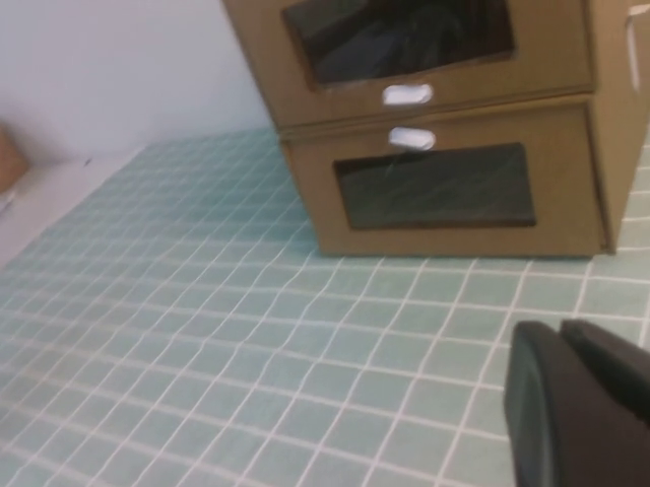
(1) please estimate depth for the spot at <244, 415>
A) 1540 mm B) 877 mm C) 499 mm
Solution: C) 499 mm
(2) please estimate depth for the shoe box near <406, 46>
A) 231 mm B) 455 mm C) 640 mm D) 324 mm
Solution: B) 455 mm
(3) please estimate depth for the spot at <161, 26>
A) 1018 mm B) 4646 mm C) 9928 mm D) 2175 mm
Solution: A) 1018 mm
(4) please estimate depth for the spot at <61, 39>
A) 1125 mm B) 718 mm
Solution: A) 1125 mm
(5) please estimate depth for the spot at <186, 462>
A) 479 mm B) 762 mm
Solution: A) 479 mm
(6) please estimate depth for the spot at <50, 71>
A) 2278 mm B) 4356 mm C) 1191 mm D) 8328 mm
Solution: C) 1191 mm
